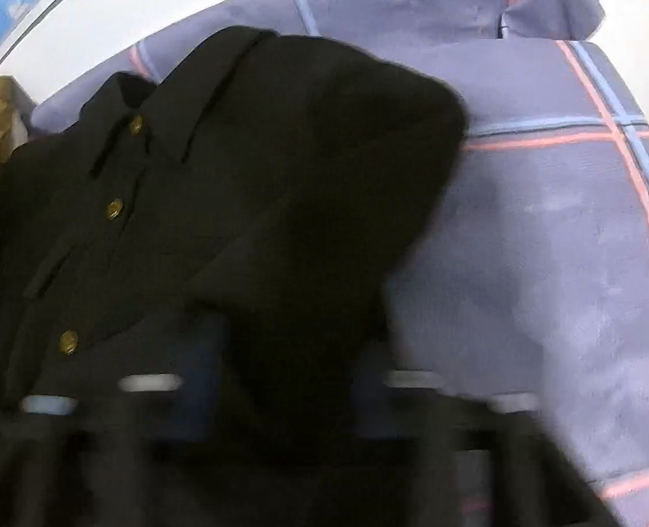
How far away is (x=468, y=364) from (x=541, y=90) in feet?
0.448

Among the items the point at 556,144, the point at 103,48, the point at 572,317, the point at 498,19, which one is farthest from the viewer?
the point at 103,48

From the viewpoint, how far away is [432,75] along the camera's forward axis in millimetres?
165

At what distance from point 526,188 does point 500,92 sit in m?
0.058

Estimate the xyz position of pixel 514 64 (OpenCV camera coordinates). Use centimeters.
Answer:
(10.8, -10.2, 14.9)

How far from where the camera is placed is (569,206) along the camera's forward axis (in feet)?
0.379

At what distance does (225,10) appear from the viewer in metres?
0.212

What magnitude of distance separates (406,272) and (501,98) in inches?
3.98

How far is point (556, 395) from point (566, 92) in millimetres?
140

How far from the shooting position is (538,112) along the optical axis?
134 millimetres

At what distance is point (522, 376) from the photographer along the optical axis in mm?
101

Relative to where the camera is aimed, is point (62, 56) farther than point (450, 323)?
Yes

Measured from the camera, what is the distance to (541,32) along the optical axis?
0.175 metres

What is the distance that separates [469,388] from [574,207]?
0.264ft

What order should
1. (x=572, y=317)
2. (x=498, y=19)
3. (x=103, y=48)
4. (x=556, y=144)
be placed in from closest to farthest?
1. (x=572, y=317)
2. (x=556, y=144)
3. (x=498, y=19)
4. (x=103, y=48)

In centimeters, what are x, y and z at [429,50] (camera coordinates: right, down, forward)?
(6.6, -12.2, 17.4)

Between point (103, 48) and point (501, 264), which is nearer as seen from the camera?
point (501, 264)

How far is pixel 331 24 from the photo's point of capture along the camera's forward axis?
0.214 m

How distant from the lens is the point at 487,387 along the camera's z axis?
10.4 centimetres

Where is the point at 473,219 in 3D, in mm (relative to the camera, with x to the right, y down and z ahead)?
(58, -16, 128)

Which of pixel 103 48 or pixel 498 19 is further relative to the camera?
pixel 103 48

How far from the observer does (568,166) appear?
4.75 inches

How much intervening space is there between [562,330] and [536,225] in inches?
1.62
